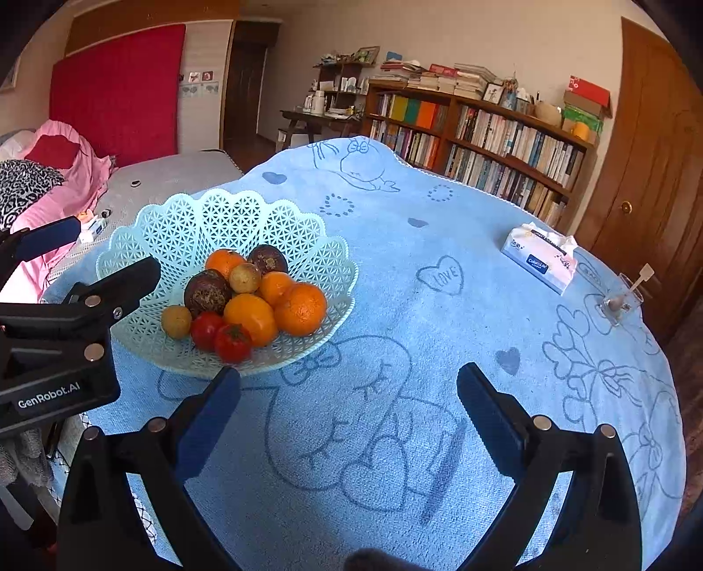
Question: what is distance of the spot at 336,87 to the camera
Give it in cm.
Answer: 211.7 centimeters

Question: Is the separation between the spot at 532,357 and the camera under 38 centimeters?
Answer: yes

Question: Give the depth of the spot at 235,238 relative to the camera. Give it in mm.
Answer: 268 millimeters

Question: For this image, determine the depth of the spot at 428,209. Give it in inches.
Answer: 17.7 inches

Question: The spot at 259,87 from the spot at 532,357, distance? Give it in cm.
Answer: 602.6 centimeters

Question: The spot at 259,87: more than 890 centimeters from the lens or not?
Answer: no

